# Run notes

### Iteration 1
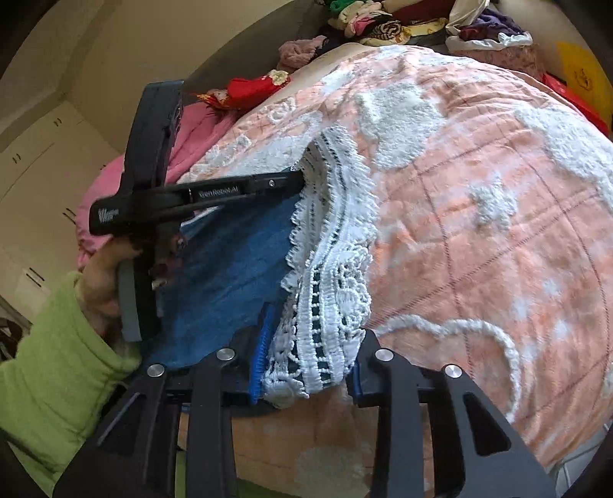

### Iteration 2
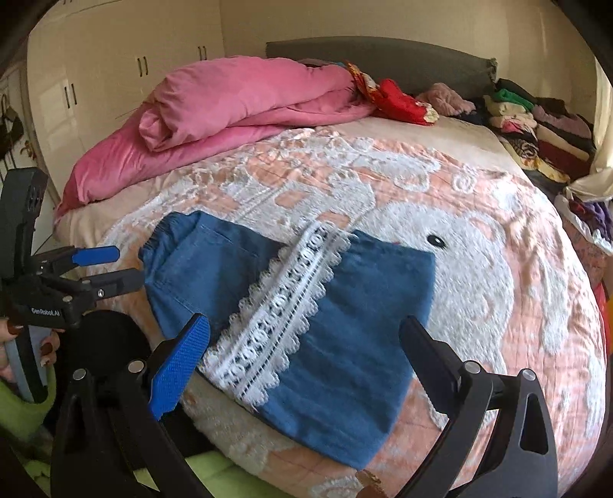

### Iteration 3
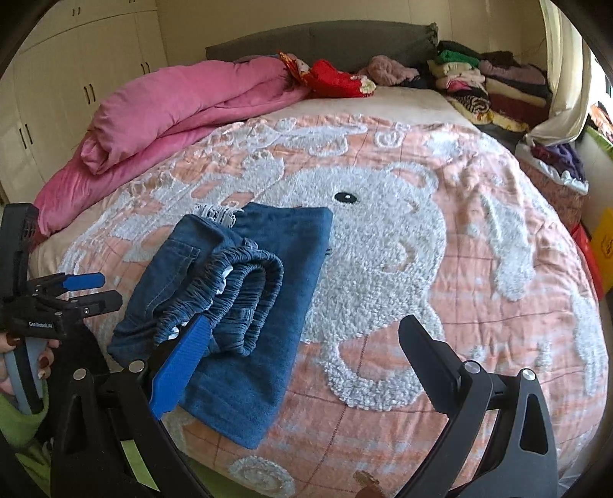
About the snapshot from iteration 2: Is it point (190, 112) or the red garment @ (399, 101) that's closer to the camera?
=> point (190, 112)
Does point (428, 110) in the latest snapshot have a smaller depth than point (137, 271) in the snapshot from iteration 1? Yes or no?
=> no
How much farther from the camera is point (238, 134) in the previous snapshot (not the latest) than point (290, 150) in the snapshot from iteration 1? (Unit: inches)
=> 14.1
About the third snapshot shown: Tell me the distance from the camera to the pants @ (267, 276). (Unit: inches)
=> 7.7
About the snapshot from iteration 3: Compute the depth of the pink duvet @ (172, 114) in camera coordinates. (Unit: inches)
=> 19.6
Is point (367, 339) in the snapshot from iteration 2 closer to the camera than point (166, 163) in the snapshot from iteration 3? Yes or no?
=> yes
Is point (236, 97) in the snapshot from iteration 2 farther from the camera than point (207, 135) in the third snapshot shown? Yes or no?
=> no
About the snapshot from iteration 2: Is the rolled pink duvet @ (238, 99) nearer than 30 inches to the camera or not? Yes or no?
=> yes
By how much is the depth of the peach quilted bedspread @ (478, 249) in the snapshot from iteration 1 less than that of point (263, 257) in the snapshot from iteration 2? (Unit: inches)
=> 7.0
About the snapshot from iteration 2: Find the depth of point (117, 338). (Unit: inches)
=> 8.8
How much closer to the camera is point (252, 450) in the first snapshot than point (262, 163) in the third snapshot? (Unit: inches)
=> 11.9
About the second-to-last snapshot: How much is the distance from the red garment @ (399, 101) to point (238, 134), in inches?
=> 28.6
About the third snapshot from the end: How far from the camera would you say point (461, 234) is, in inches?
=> 3.9
